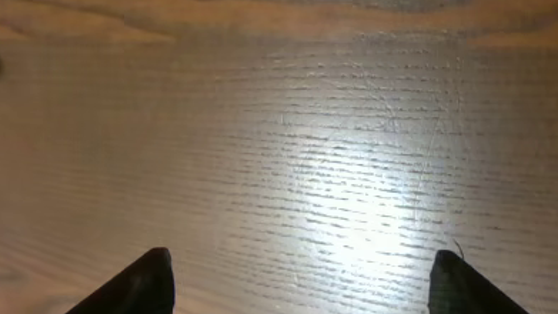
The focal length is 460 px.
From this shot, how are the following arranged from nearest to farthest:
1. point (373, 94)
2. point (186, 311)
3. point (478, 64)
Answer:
point (478, 64), point (373, 94), point (186, 311)

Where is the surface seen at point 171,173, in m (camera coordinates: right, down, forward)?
(-0.060, 0.009, 0.268)

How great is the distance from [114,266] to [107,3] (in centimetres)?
17.2

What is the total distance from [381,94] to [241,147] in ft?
0.260

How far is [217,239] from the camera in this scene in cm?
27.2

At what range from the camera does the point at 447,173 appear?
20.1cm

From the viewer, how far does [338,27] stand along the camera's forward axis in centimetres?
19.6

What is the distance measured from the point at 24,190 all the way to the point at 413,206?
0.264m

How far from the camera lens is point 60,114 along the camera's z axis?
288 mm

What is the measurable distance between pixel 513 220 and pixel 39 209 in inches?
11.75

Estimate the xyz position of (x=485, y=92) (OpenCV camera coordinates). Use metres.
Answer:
(0.084, -0.026, 0.181)

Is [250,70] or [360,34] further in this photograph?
[250,70]

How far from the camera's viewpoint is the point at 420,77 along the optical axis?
0.190 metres

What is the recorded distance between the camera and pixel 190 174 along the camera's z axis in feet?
0.861

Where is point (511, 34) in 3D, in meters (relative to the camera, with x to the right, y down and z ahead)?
(0.089, -0.047, 0.169)

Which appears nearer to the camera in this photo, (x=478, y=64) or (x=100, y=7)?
(x=478, y=64)

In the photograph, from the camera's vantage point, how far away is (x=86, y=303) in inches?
2.88

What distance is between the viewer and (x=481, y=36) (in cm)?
17.4

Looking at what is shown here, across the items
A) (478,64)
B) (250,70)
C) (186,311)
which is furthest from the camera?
(186,311)

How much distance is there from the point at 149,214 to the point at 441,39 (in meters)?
0.197

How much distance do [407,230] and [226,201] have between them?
3.87 inches

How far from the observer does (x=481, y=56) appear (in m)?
0.176

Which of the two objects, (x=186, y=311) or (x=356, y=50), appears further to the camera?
(x=186, y=311)
